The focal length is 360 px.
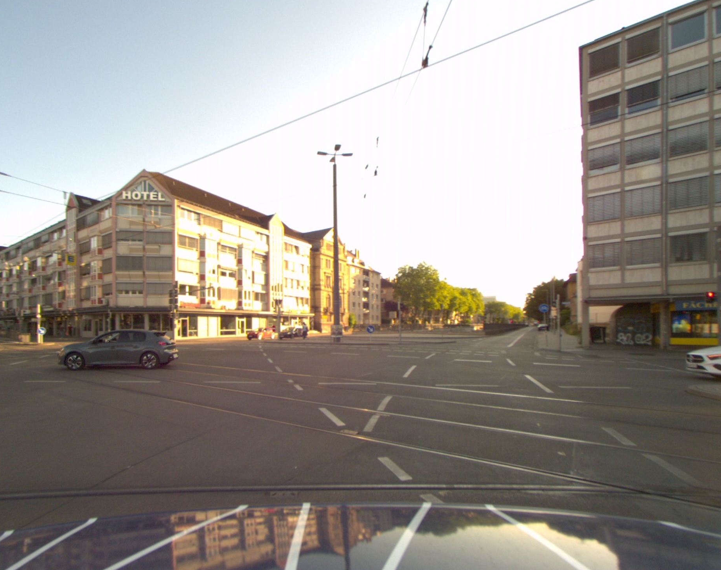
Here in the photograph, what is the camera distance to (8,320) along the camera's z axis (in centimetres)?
5824

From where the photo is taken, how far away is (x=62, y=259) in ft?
150

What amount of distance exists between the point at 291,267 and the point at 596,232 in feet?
144

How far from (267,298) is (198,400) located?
48.6 m

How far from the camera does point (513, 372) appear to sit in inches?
503

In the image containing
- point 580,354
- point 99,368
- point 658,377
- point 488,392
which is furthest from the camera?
point 580,354

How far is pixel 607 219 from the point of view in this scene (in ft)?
84.5

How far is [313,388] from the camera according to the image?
891cm

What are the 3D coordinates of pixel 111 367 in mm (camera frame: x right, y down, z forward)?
(-8702, 2801, 10916)

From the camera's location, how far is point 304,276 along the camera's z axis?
6435 cm

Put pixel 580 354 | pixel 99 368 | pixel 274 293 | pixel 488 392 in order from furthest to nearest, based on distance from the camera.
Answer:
pixel 274 293 > pixel 580 354 > pixel 99 368 > pixel 488 392

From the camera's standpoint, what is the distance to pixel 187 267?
40.7 m

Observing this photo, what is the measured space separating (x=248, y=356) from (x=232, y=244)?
113ft

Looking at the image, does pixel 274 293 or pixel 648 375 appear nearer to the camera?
pixel 648 375

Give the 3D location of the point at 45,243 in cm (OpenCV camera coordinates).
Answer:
(-4874, -661, 4887)

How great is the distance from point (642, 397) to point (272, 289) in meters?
50.2

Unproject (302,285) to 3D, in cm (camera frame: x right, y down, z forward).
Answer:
(-1114, 14, 6410)

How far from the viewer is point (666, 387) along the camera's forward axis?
10455mm

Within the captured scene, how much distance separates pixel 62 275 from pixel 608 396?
200ft

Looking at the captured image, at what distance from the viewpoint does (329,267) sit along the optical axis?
233 ft

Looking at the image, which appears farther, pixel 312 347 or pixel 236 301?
pixel 236 301

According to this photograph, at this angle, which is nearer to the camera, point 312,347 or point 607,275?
point 312,347

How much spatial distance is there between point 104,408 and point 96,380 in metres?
4.32
